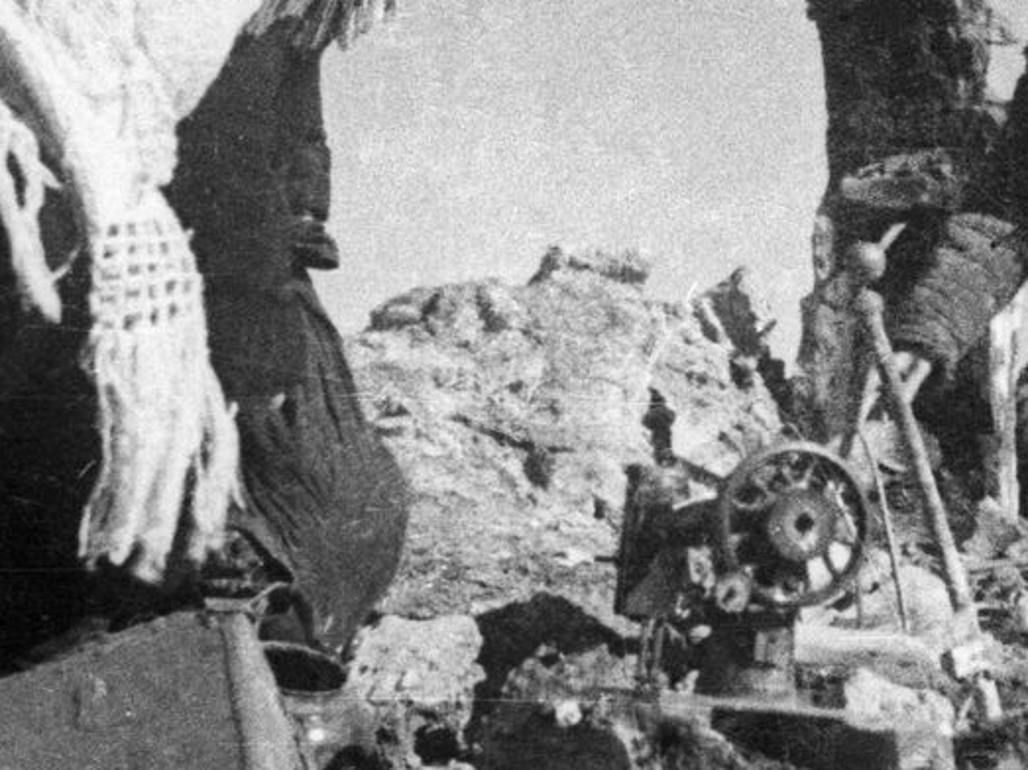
Relative to the spot at pixel 918,334, how far back does the spot at pixel 517,319 sit in metres? Format: JSON Answer: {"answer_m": 1.09}
Could you check if the metal rod at 914,446 is closer to the camera than 3 meters? Format: JSON Answer: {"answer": true}
Can you tell how far the spot at pixel 777,537 is from the camera in metres? Format: JSON Answer: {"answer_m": 2.06}
is the spot at pixel 146,458 further away than 2 meters from cam
Format: JSON Answer: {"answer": false}
Measure the straight-line distance from the metal rod at 914,446 to the spot at pixel 517,319. Give it in metres. Format: JSON Answer: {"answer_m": 1.23}
Give the 3D distance separating the spot at pixel 146,458 and the spot at pixel 918,334. Give it in metres. Format: JSON Answer: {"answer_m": 1.52}
